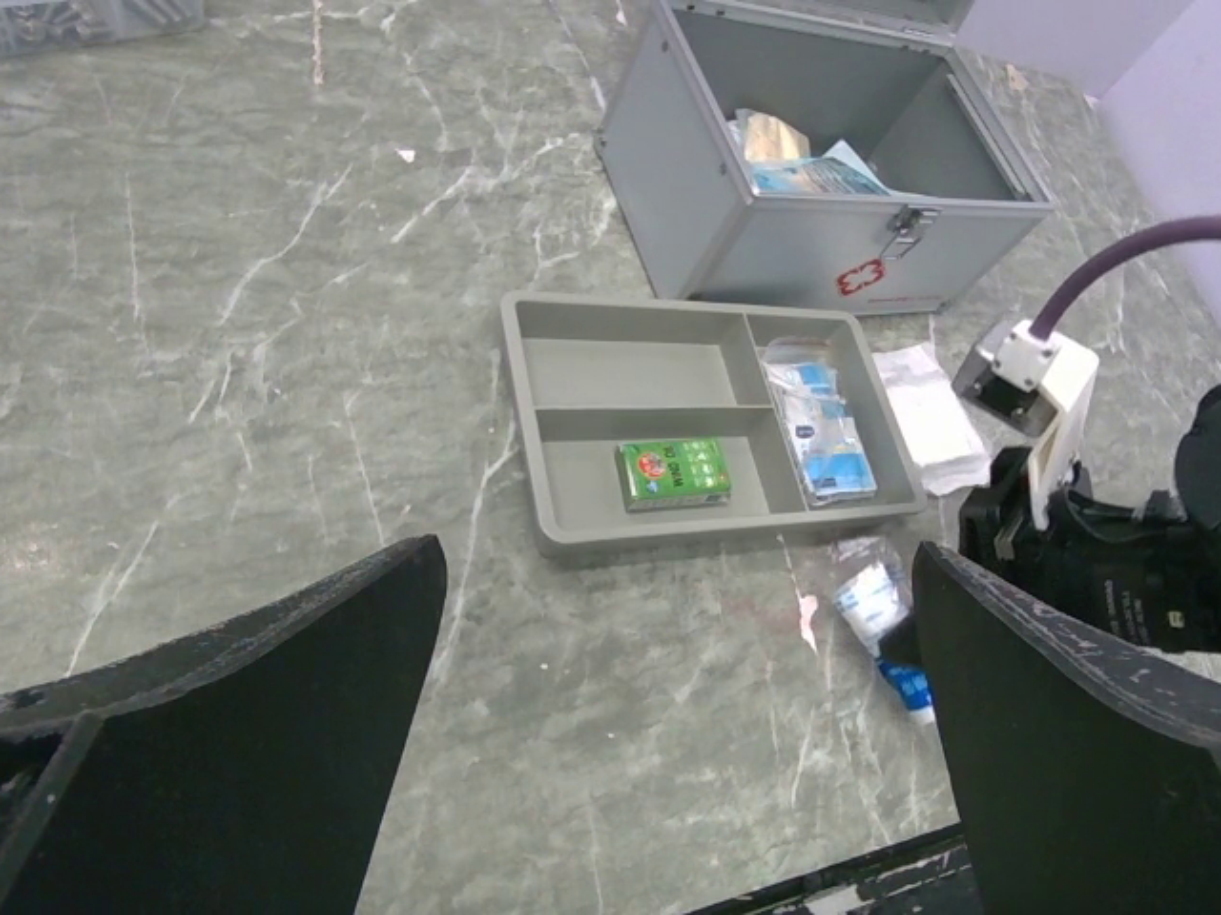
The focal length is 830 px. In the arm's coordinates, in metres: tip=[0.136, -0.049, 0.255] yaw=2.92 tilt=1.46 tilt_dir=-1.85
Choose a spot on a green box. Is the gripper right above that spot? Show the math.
Green box: at (674, 471)
Spot straight below the gripper: (434, 788)
Gap right in the picture ≈ 0.091 m
Gap up in the picture ≈ 0.163 m
Picture right, in the arm's axes = (cos(yaw), sin(yaw)) = (cos(2.92), sin(2.92)) = (-0.976, 0.220)
Picture up, in the arm's axes = (-sin(yaw), cos(yaw)) = (-0.220, -0.976)
Move = gap right * picture right + gap up * picture up = 0.091 * (-0.976, 0.220) + 0.163 * (-0.220, -0.976) = (-0.125, -0.139) m
Target = tip + move = (0.136, -0.049) + (-0.125, -0.139) = (0.011, -0.188) m
Distance to move = sqrt((-0.125)^2 + (-0.139)^2) = 0.187 m
Lined up (within 0.02 m)? 0.187 >= 0.02, so no
